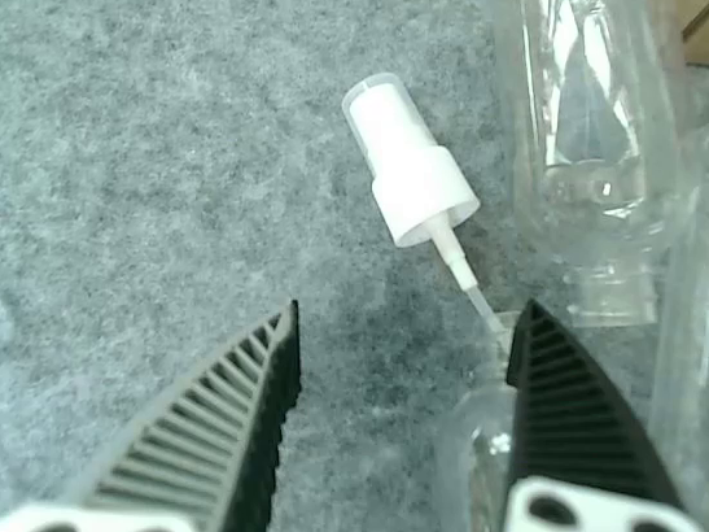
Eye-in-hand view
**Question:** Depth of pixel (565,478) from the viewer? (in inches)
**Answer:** 3.4 in.

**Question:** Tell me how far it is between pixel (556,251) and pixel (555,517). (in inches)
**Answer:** 3.4 in.

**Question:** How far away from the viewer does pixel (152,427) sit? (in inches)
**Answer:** 3.7 in.

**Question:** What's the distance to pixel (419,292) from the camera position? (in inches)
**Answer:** 6.0 in.

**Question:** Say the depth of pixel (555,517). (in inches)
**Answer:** 3.1 in.

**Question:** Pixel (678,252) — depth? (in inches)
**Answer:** 5.8 in.

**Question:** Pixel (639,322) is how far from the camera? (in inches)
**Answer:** 5.8 in.

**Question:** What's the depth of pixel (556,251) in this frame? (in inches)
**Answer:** 6.0 in.

